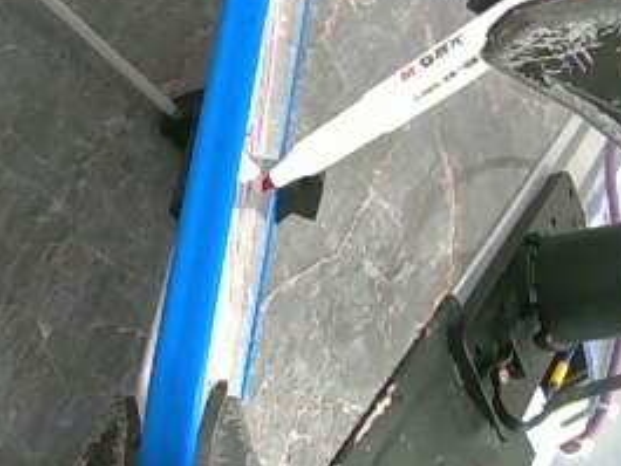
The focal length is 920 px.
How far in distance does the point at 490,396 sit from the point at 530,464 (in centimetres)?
6.5

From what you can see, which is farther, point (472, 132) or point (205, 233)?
point (472, 132)

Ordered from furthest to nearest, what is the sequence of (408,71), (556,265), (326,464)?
1. (556,265)
2. (326,464)
3. (408,71)

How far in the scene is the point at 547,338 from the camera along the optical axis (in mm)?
529

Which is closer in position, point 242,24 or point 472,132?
point 242,24

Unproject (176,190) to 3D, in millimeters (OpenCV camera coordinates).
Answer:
(-49, -15, 335)

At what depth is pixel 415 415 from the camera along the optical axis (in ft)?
1.436

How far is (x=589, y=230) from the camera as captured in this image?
0.526 meters

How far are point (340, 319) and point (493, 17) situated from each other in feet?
0.756

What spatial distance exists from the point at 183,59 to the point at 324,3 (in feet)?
0.362

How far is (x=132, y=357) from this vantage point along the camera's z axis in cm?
30.3

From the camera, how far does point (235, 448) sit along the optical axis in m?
0.120

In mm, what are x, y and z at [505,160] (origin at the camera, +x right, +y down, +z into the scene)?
(113, -42, 571)

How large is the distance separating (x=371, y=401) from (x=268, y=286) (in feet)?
0.268

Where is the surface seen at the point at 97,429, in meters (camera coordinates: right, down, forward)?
(-0.068, 0.063, 0.284)

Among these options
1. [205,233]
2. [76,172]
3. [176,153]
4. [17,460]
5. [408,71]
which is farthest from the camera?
[176,153]

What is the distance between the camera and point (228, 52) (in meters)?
0.116

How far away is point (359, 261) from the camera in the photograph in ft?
1.396

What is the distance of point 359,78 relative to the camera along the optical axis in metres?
0.454

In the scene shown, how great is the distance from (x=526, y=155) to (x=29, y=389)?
15.98 inches

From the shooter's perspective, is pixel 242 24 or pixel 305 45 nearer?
pixel 242 24

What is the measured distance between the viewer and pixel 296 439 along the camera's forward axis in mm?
366

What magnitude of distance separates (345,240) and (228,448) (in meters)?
0.302
